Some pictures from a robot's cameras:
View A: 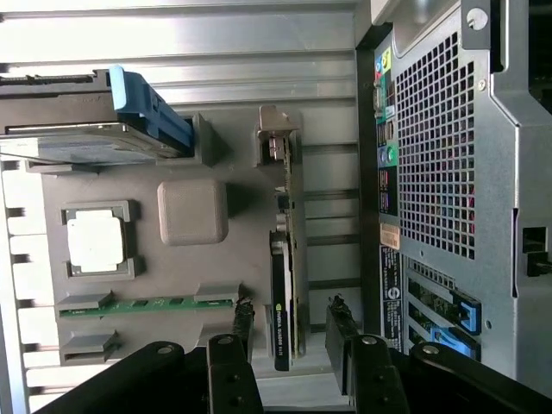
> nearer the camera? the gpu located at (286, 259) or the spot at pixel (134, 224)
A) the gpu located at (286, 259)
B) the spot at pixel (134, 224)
A
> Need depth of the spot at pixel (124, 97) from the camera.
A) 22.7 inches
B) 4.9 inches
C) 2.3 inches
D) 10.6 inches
B
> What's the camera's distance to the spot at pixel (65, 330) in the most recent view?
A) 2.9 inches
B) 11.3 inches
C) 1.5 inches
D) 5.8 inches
B
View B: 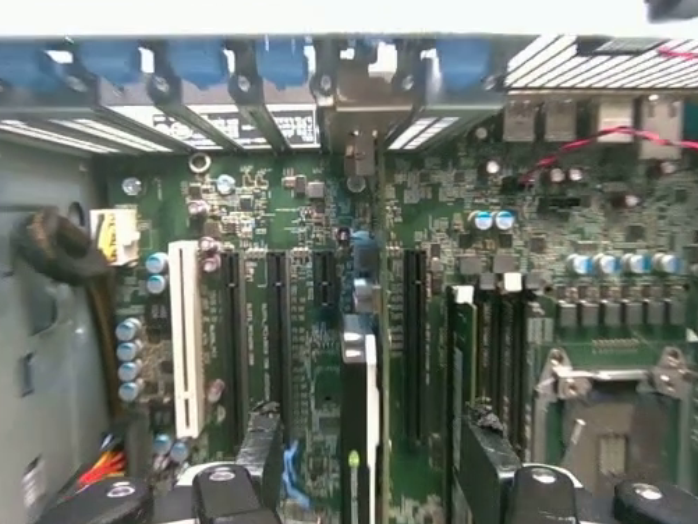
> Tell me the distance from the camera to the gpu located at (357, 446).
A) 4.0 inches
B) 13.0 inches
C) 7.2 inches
C
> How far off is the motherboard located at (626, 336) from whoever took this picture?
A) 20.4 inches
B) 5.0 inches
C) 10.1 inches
C
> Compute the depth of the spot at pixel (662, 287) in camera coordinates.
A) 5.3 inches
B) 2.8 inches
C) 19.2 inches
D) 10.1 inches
D
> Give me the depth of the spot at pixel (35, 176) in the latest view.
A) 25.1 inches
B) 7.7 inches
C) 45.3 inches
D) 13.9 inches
B
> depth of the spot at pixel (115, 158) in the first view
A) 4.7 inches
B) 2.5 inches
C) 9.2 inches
C
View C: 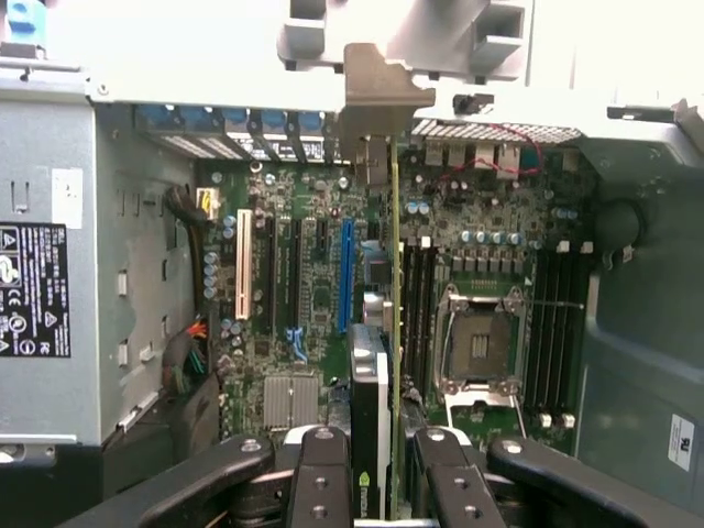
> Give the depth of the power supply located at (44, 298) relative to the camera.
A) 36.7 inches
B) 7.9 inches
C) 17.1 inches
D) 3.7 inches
B
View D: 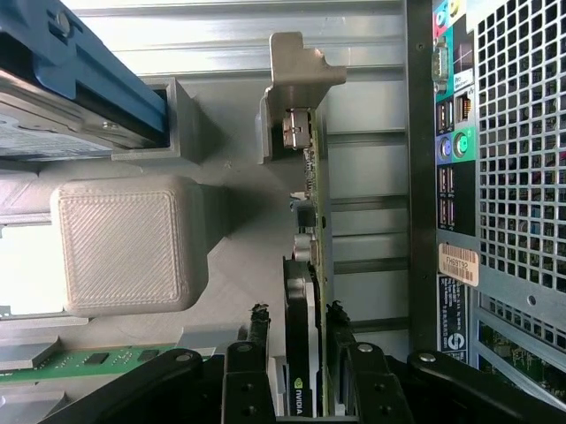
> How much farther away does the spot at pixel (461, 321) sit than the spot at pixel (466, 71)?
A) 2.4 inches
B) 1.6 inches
B
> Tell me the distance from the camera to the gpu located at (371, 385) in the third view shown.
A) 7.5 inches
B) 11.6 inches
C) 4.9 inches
C
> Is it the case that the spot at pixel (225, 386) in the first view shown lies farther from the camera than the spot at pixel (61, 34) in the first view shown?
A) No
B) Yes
A
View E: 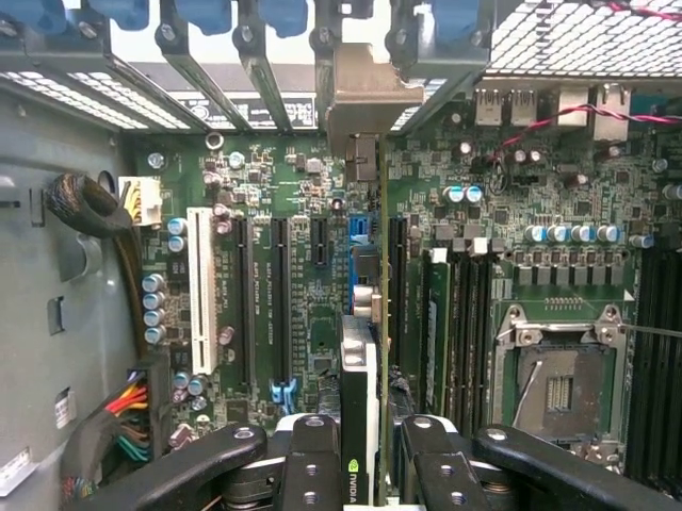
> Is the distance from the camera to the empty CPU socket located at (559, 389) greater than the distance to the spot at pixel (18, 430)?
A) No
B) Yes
B
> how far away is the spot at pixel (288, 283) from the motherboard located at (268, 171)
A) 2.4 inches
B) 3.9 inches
A
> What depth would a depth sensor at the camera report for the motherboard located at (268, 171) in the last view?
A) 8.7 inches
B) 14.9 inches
A
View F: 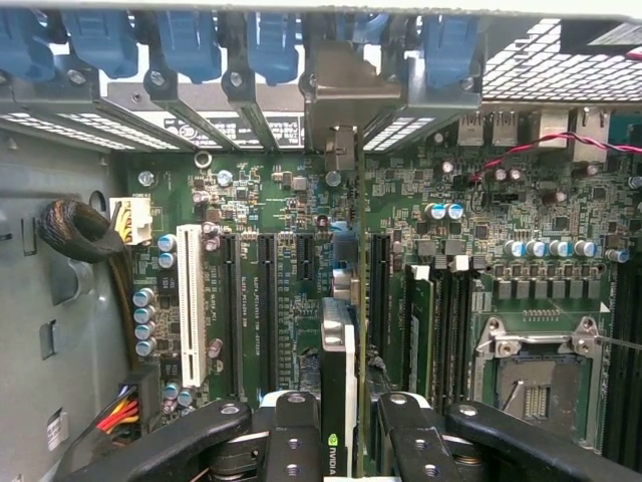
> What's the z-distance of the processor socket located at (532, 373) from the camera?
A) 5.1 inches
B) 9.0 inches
B
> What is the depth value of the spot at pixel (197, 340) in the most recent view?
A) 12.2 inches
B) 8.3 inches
B
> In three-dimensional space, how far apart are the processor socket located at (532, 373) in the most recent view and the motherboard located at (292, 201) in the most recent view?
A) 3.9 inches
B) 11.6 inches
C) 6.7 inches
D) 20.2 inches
C
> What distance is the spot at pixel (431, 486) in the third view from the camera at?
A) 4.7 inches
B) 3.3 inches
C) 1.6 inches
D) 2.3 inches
B
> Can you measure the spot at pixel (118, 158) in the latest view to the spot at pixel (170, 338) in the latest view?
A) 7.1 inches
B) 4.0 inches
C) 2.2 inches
B
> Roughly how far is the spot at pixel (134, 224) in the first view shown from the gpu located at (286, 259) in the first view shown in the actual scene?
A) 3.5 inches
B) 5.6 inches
B
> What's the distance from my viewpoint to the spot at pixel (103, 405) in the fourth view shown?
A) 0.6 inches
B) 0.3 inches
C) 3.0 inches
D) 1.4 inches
C
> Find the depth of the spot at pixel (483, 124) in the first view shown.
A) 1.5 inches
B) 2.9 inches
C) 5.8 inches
C
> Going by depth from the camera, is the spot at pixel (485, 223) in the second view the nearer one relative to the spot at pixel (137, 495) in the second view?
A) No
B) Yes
A
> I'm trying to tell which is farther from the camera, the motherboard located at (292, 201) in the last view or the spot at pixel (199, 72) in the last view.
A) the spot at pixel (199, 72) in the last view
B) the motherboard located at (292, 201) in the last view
B
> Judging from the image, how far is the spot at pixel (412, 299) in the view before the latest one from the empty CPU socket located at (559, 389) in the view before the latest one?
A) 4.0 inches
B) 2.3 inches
A
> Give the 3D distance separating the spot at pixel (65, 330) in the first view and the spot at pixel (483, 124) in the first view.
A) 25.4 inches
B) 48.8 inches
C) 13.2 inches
C
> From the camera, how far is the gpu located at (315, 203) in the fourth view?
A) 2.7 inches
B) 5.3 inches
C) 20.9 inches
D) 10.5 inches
B
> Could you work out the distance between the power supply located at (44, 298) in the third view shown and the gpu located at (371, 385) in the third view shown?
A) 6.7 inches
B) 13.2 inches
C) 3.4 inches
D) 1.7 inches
A
